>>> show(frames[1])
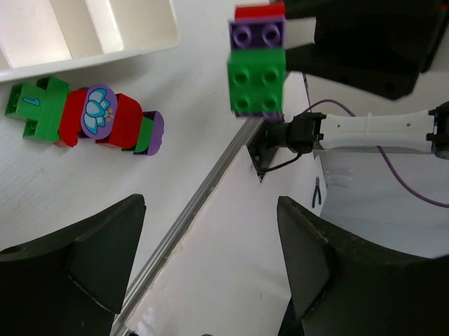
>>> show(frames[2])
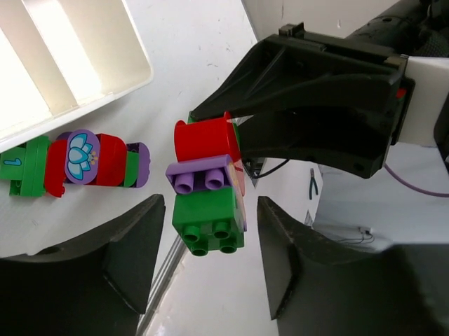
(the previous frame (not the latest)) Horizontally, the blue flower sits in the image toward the left.
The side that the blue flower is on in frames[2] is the left.
